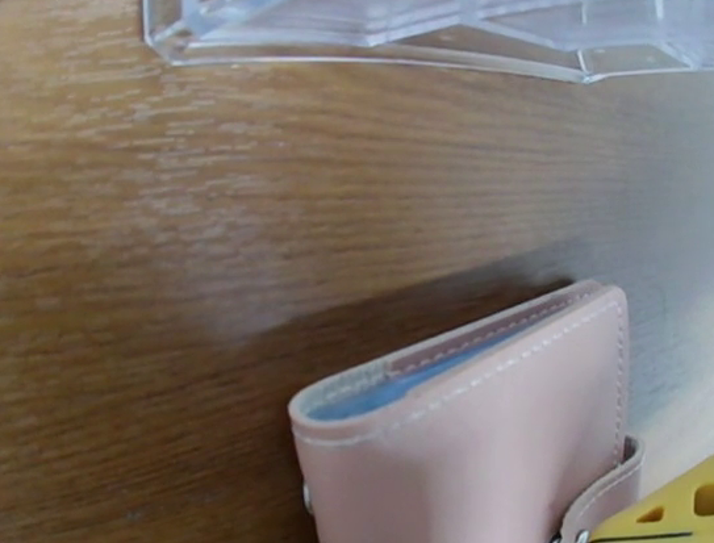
**In this picture, how far from the camera is the surface at (285, 76) in centimetres?**
7.7 cm

**What's the depth to the surface at (633, 351) in centimetres?**
13.1 cm

**Where along the depth axis is the surface at (520, 193), counting from the camera in centimetres?**
10.3 cm

**I want to know how far the surface at (137, 272) is from the camera. [centimetres]**
6.9 cm

**does the surface at (484, 395) sit further than 20 cm away from the lens**
no

